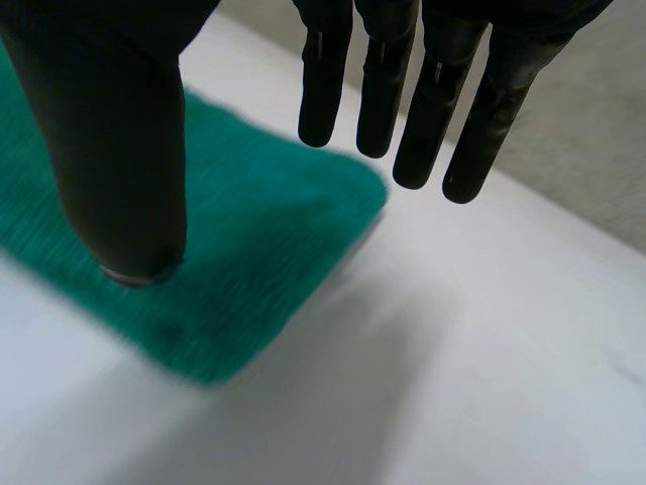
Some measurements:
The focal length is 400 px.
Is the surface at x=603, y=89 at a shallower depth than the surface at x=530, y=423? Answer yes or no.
No

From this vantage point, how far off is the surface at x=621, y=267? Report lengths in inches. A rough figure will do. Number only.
17

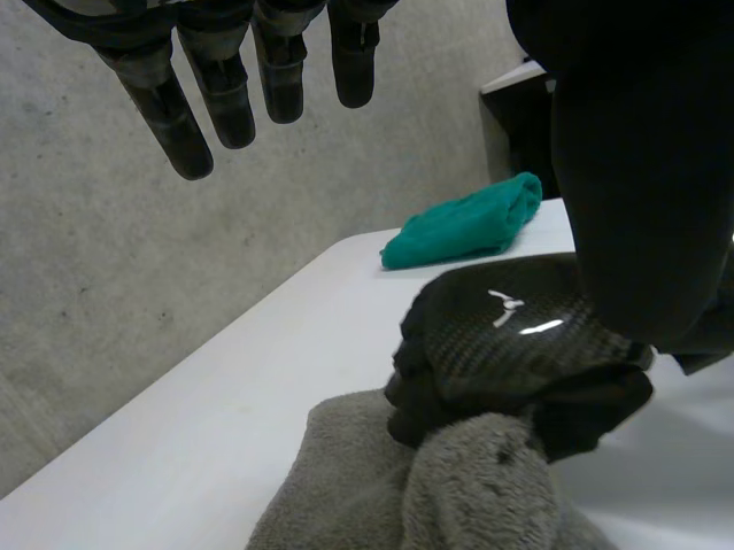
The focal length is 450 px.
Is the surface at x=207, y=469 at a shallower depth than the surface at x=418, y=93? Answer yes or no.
Yes

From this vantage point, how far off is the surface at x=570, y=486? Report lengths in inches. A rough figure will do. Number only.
11

